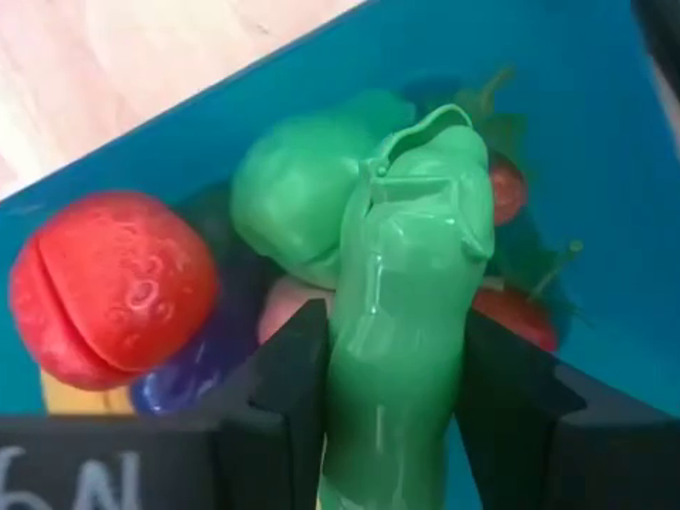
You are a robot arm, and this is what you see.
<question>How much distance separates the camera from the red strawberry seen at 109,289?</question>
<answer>90 millimeters</answer>
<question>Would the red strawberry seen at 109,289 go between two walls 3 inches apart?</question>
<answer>yes</answer>
